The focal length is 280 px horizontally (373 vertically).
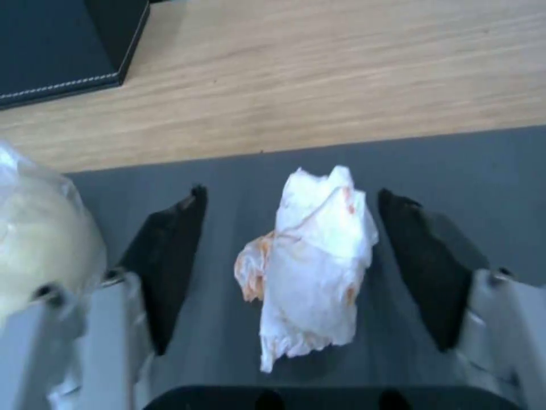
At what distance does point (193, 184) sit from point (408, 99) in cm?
14.7

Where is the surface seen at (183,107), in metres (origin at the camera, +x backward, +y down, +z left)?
(-0.209, -0.056, 0.069)

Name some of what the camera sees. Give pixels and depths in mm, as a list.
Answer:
- crumpled white tissue [310,262]: 101 mm

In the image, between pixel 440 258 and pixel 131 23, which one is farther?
pixel 131 23

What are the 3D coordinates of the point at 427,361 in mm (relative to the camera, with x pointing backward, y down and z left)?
(-106, 45, -59)

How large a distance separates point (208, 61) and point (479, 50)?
0.215 m

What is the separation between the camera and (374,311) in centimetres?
11.8

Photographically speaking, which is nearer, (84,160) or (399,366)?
(399,366)

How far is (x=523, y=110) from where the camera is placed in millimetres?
170

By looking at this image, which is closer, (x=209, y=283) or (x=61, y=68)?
(x=209, y=283)

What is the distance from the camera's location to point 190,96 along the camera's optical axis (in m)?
0.216

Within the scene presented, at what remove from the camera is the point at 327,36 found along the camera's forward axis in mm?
241

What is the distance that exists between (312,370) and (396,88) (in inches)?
6.18

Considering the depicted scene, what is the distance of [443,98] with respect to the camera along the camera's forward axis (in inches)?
7.22

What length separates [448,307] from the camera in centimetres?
8.9

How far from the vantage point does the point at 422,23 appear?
23.6 centimetres

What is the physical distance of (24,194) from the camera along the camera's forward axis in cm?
11.4
